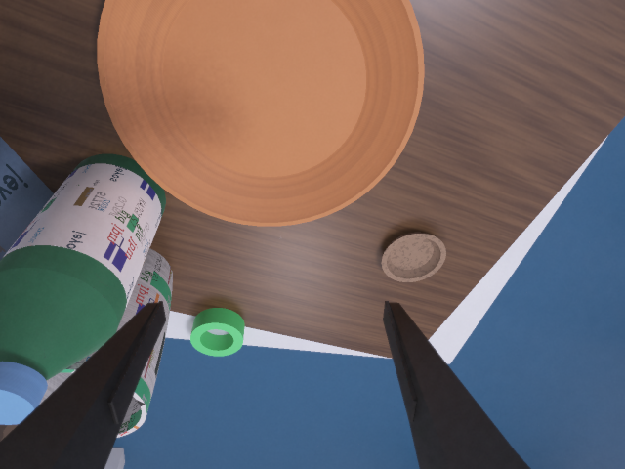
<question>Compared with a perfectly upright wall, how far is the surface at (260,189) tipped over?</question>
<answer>~60 degrees.</answer>
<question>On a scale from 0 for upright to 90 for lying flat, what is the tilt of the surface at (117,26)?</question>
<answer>~56 degrees.</answer>
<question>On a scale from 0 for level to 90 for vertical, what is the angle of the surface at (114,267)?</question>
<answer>~90 degrees.</answer>
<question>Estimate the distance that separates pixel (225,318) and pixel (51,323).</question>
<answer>~8.0 inches.</answer>
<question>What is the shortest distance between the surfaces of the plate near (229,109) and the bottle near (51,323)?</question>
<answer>~0.4 inches.</answer>
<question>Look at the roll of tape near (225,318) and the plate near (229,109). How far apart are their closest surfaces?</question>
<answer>~4.7 inches.</answer>
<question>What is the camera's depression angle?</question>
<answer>~52 degrees.</answer>
